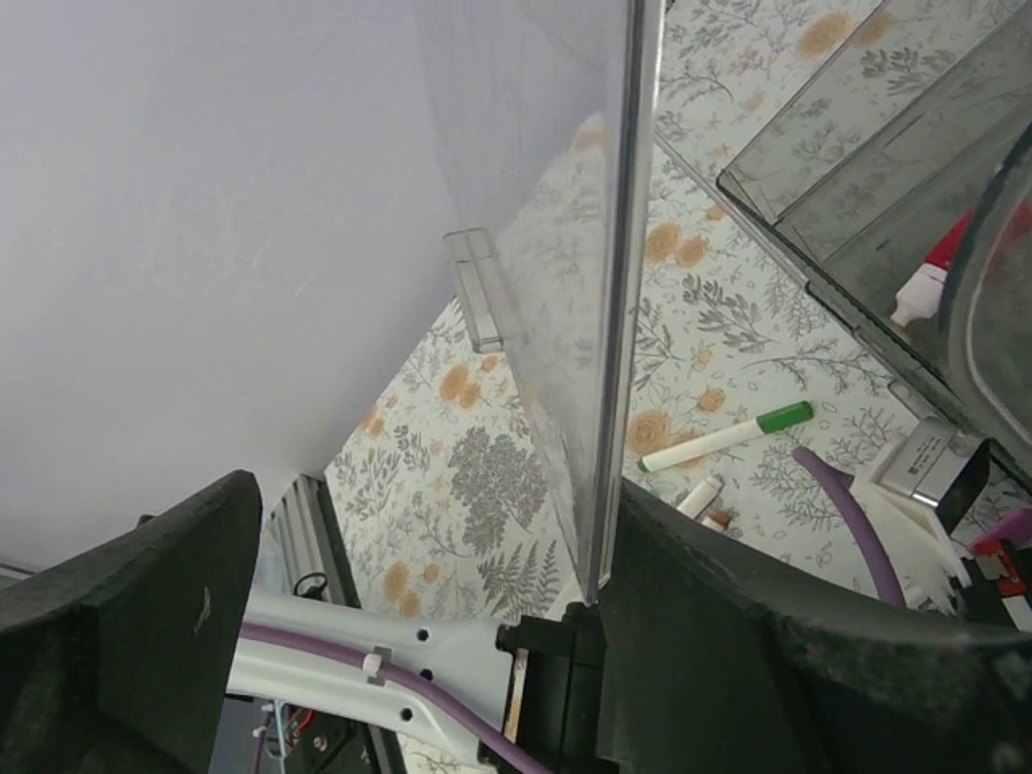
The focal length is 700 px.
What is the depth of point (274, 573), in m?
0.909
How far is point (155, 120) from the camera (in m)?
0.708
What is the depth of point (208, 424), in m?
0.896
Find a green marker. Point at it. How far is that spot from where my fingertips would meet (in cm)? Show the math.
Where the fingertips would meet: at (420, 481), depth ≈ 14.9 cm
Green marker: at (790, 415), depth ≈ 43.5 cm
Forward = object depth - fingertip depth = 43.5 - 14.9 = 28.6 cm
Right of the fingertips ≈ 23.1 cm
Down from the fingertips ≈ -0.6 cm
Straight-line distance = √(forward² + right² + down²) = √(28.6² + 23.1² + (-0.6)²) = 36.8 cm
